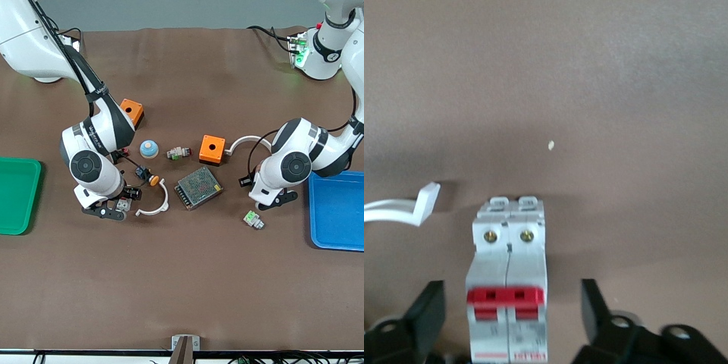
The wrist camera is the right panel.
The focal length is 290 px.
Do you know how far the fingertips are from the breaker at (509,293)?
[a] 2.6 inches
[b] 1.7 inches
[b] 1.7 inches
